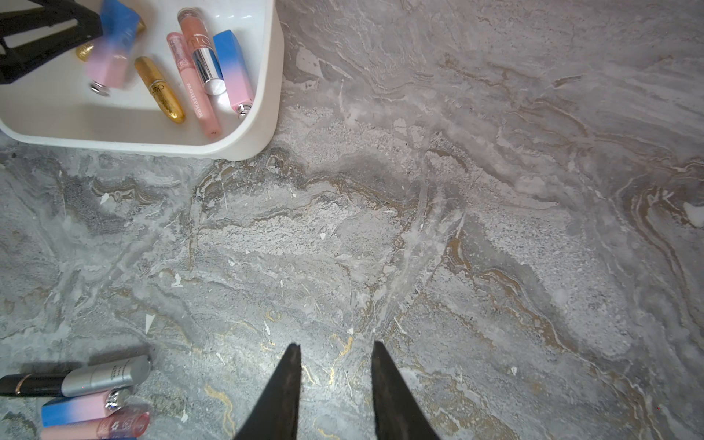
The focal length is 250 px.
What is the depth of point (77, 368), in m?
0.259
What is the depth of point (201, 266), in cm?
25.0
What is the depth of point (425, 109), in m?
0.235
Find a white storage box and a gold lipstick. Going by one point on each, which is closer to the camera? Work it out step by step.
White storage box: at (84, 118), depth ≈ 27.3 cm
Gold lipstick: at (152, 78), depth ≈ 24.3 cm
Comparison: 24.3 < 27.3
Closer: gold lipstick
